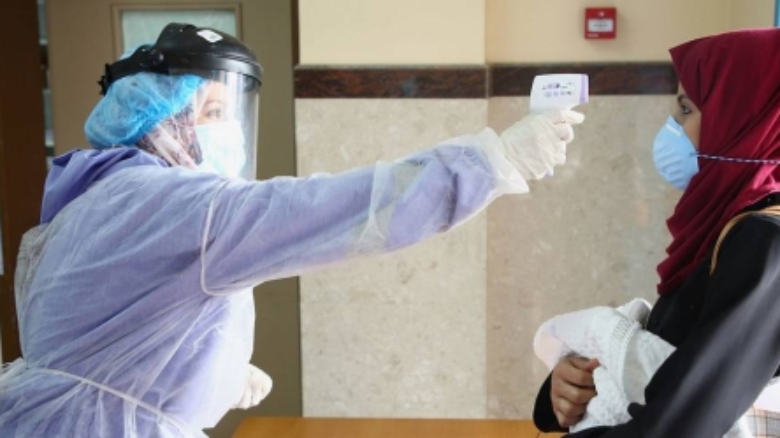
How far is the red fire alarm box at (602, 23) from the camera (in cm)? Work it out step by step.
Edge pixels: (584, 23), (616, 23)
Real span: about 9.2 cm
Span in pixels = 616 - 584 = 32 px
Focal length: about 840 px
Depth = focal length * real span / span in pixels = 840 * 9.2 / 32 = 241.5 cm
